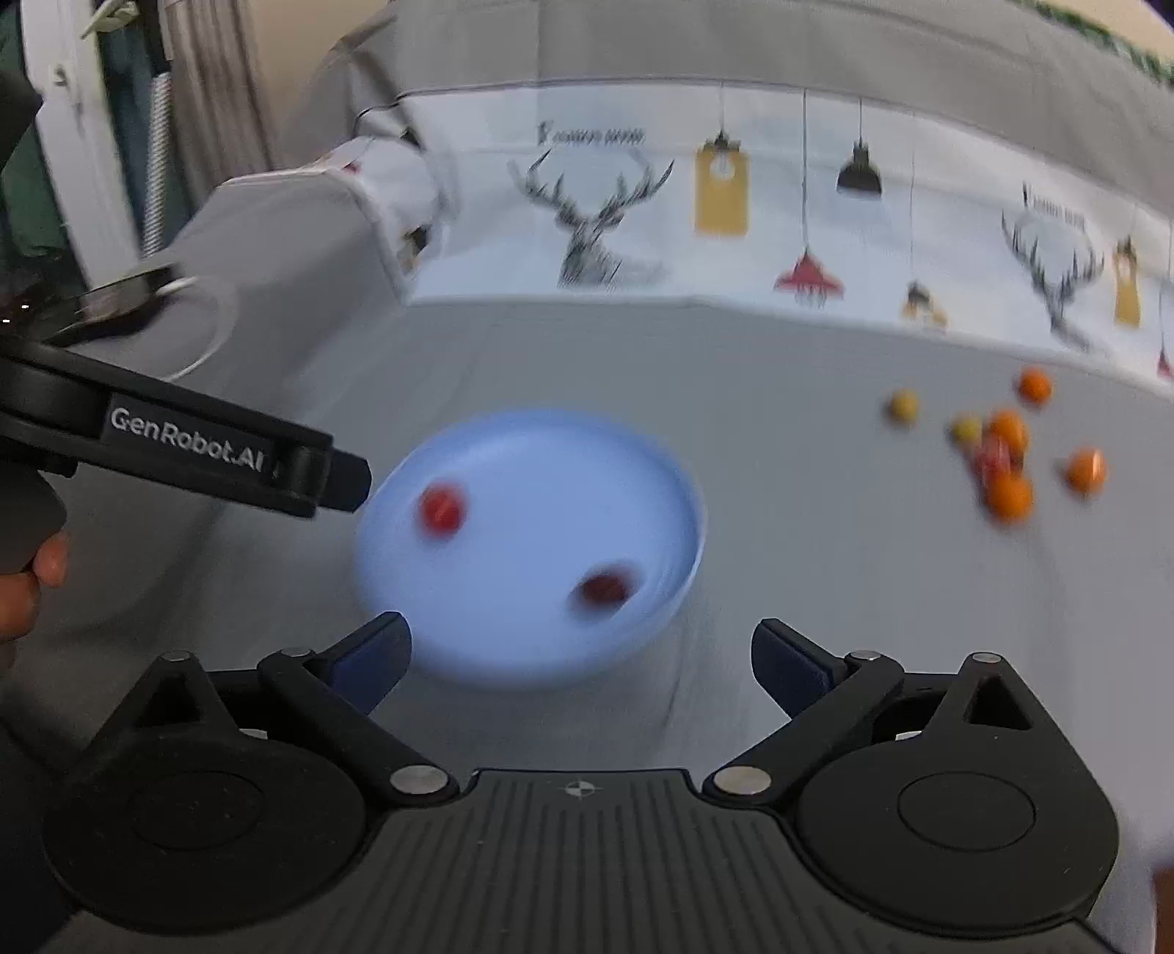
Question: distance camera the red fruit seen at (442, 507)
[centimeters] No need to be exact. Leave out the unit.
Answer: 33

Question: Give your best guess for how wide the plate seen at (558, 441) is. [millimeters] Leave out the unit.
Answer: 197

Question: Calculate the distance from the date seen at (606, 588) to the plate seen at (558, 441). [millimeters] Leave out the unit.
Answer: 121

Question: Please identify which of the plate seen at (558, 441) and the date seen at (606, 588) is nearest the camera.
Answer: date

